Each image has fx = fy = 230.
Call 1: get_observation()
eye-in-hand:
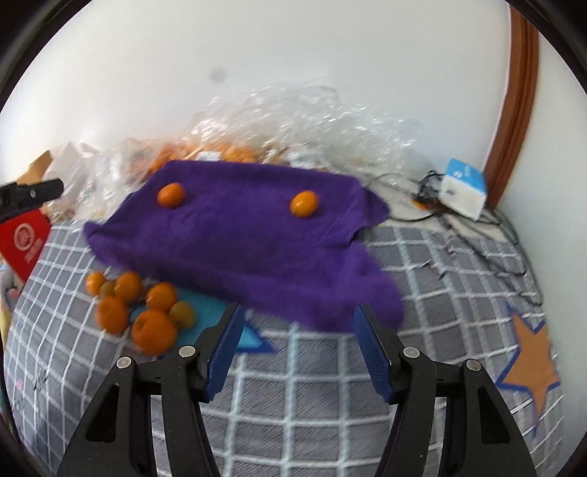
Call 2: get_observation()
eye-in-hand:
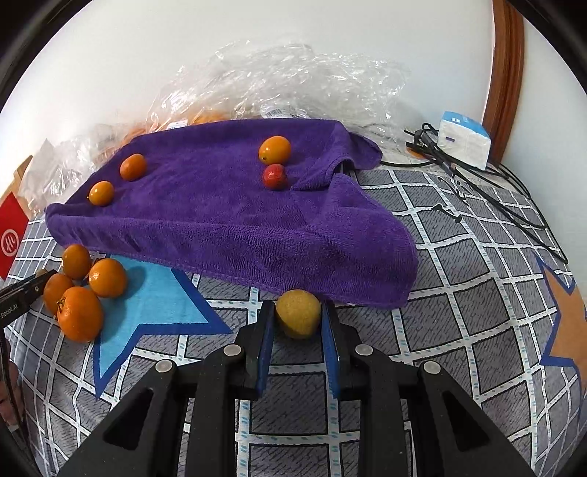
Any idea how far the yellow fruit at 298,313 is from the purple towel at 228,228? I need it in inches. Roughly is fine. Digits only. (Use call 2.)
2

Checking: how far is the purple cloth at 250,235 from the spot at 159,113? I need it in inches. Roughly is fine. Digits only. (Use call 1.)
17

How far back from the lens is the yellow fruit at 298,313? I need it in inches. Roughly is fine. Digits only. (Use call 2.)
4

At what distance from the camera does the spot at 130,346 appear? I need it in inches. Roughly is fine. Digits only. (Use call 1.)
6

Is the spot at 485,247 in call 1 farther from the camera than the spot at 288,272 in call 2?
Yes.

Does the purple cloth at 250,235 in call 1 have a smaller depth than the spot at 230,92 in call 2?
Yes.

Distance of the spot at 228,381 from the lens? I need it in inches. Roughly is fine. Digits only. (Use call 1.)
6

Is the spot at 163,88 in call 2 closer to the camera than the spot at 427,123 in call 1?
Yes.

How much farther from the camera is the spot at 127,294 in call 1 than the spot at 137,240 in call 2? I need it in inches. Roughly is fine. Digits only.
2

